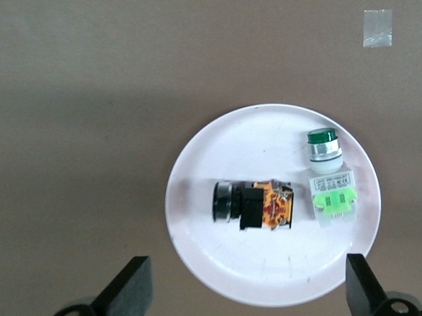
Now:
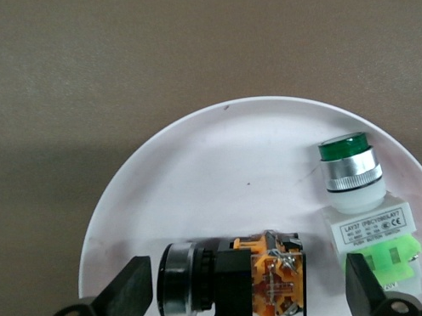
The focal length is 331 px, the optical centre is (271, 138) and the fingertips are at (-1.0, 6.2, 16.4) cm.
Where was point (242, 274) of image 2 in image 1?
[258, 200]
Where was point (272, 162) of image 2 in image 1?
[279, 140]
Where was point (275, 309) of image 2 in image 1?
[274, 221]
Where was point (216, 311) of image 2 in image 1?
[241, 218]
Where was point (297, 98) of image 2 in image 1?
[297, 107]
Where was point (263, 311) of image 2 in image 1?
[268, 221]
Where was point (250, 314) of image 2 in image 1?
[261, 222]
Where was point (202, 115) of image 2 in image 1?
[242, 111]
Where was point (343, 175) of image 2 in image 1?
[319, 152]
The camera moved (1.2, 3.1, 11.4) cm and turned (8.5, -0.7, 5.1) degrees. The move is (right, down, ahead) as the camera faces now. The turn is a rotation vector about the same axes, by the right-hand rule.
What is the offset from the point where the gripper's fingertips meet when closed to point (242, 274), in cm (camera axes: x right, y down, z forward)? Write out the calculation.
Match in image 1: (258, 200)
Lens distortion: small
Corrected for the turn = (258, 200) rotated by (-8.5, 0.7, -5.1) degrees = (270, 253)
Shift in x = 270 - 242 = 28 px
Pixels from centre = 270 - 271 = -1 px
Depth = (focal length * move right - pixels from centre * move ahead) / shift = (331 * 1.2 - (-1) * 11.4) / 28 = (397.2 - (-11.4)) / 28 = 408.6 / 28 = 14.6 cm
Right of the camera = (x - centre x) * depth / focal length = (242 - 271) * 14.6 / 331 = -1.3 cm
Down from the camera = (y - centre y) * depth / focal length = (274 - 138) * 14.6 / 331 = 6.0 cm
From the fingertips = (right, down, depth) - fingertips = (-1.3, 6.0, 14.6) - (-1.0, 6.2, 16.4) = (-0.3, -0.2, -1.8) cm
Between the fingers? yes
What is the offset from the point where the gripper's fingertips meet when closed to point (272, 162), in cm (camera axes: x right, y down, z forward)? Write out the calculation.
Match in image 1: (279, 140)
Lens distortion: small
Corrected for the turn = (279, 140) rotated by (-8.5, 0.7, -5.1) degrees = (286, 189)
Shift in y = 189 - 162 = 27 px
Pixels from centre = 189 - 138 = 51 px
Depth = (focal length * move down - pixels from centre * move ahead) / shift = (331 * 3.1 - 51 * 11.4) / 27 = (1026.1 - 581.4) / 27 = 444.7 / 27 = 16.5 cm
Right of the camera = (x - centre x) * depth / focal length = (272 - 271) * 16.5 / 331 = 0.0 cm
Down from the camera = (y - centre y) * depth / focal length = (162 - 138) * 16.5 / 331 = 1.2 cm
From the fingertips = (right, down, depth) - fingertips = (0.0, 1.2, 16.5) - (-1.0, 6.2, 16.4) = (1.0, -5.0, 0.1) cm
Between the fingers? no
